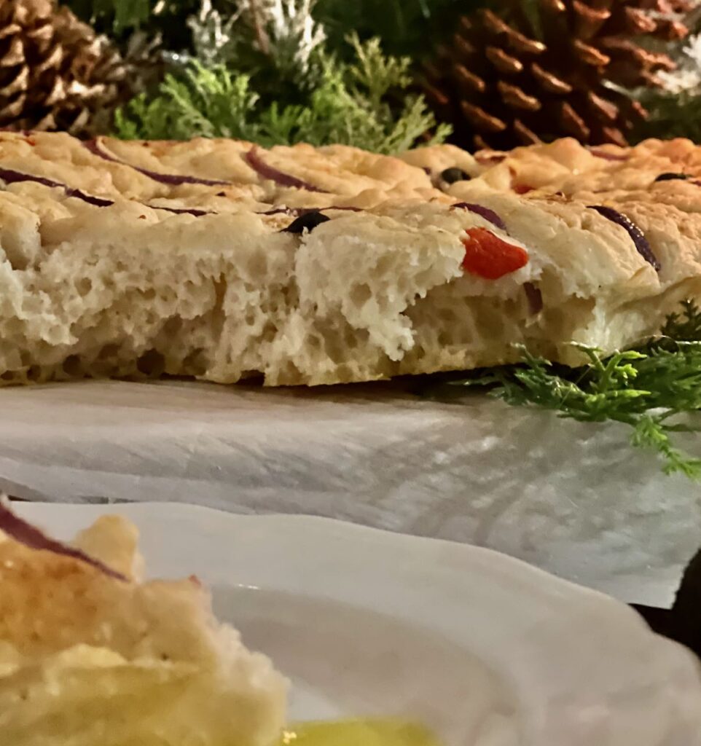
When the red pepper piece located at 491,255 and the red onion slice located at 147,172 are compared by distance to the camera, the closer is the red pepper piece.
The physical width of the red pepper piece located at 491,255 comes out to 1 cm.
